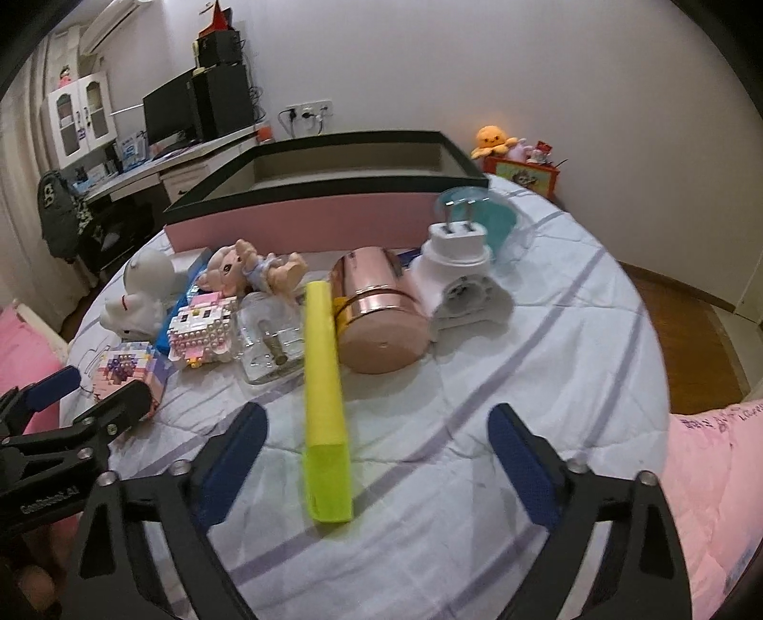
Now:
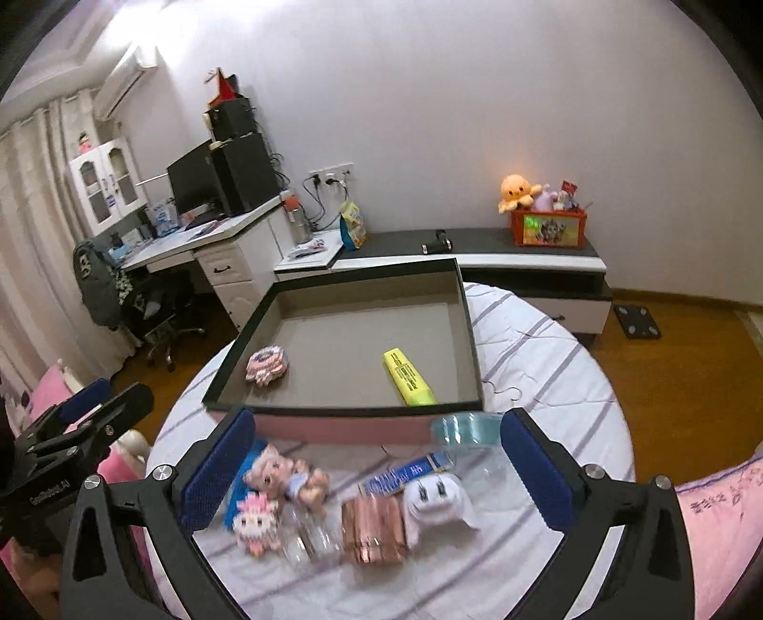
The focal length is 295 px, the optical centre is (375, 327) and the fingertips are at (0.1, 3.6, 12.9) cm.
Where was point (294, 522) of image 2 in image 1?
[255, 308]
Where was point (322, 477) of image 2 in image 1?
[299, 258]
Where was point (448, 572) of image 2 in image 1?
[486, 370]
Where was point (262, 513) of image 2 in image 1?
[213, 306]
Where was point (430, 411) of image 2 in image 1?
[434, 186]
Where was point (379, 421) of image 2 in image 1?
[374, 199]
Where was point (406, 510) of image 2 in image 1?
[419, 272]
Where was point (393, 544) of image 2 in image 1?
[410, 298]
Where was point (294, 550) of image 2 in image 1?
[251, 350]
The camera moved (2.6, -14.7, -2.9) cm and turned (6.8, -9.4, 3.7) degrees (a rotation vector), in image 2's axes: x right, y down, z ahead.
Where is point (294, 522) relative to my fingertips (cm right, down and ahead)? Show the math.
In image 1: (255, 308)
Lens distortion: too large to triangulate
Depth by eye ≈ 20.1 cm
Right of the camera ≈ -6.8 cm
Down from the camera ≈ 16.4 cm
Offset = (right, down, depth) - fingertips = (-6.8, 16.4, 20.1) - (0.1, 3.6, 12.9) = (-6.9, 12.8, 7.2) cm
Would the fingertips close on that exact spot? no
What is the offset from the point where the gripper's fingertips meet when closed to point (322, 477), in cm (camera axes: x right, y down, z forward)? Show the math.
In image 1: (299, 258)
Lens distortion: too large to triangulate
Depth by eye ≈ 22.3 cm
Right of the camera ≈ -4.5 cm
Down from the camera ≈ 12.6 cm
Offset = (right, down, depth) - fingertips = (-4.5, 12.6, 22.3) - (0.1, 3.6, 12.9) = (-4.6, 9.0, 9.4) cm
Would the fingertips close on that exact spot? no
